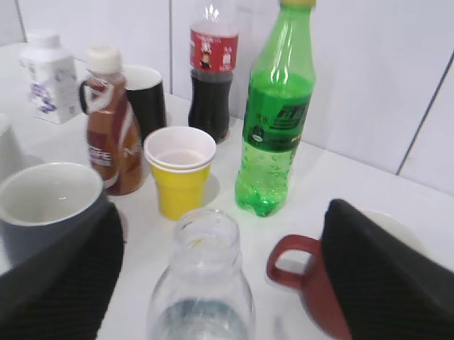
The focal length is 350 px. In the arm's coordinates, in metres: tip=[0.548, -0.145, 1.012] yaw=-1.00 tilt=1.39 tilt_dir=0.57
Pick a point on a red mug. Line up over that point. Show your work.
Red mug: pixel (319, 299)
Going straight down, the gripper lands: below the picture
Offset right in the picture ≈ 0.079 m
Offset up in the picture ≈ 0.074 m
Picture right, in the arm's axes = (cos(yaw), sin(yaw)) = (cos(-1.00), sin(-1.00)) = (0.540, -0.841)
Picture up, in the arm's axes = (-sin(yaw), cos(yaw)) = (0.841, 0.540)
Move = offset right · picture right + offset up · picture up = 0.079 · (0.540, -0.841) + 0.074 · (0.841, 0.540) = (0.105, -0.026) m
Target = tip + move = (0.548, -0.145) + (0.105, -0.026) = (0.653, -0.171) m
Length of the move = √(0.105² + (-0.026)²) = 0.108 m
Already lined up (within 0.02 m)? 0.108 ≥ 0.02, so no
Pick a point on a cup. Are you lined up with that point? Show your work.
Cup: pixel (180, 163)
Going straight down, the gripper lands: below the picture
Offset right in the picture ≈ -0.037 m
Offset up in the picture ≈ 0.197 m
Picture right, in the arm's axes = (cos(yaw), sin(yaw)) = (cos(-1.00), sin(-1.00)) = (0.540, -0.841)
Picture up, in the arm's axes = (-sin(yaw), cos(yaw)) = (0.841, 0.540)
Move = offset right · picture right + offset up · picture up = -0.037 · (0.540, -0.841) + 0.197 · (0.841, 0.540) = (0.146, 0.137) m
Target = tip + move = (0.548, -0.145) + (0.146, 0.137) = (0.694, -0.008) m
Length of the move = √(0.146² + 0.137²) = 0.200 m
Lined up (within 0.02 m)? 0.200 ≥ 0.02, so no
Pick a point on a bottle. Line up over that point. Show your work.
Bottle: pixel (282, 74)
Going straight down, the gripper lands: below the picture
Offset right in the picture ≈ 0.051 m
Offset up in the picture ≈ 0.191 m
Picture right, in the arm's axes = (cos(yaw), sin(yaw)) = (cos(-1.00), sin(-1.00)) = (0.540, -0.841)
Picture up, in the arm's axes = (-sin(yaw), cos(yaw)) = (0.841, 0.540)
Move = offset right · picture right + offset up · picture up = 0.051 · (0.540, -0.841) + 0.191 · (0.841, 0.540) = (0.188, 0.060) m
Target = tip + move = (0.548, -0.145) + (0.188, 0.060) = (0.736, -0.085) m
Length of the move = √(0.188² + 0.060²) = 0.197 m
Already lined up (within 0.02 m)? 0.197 ≥ 0.02, so no
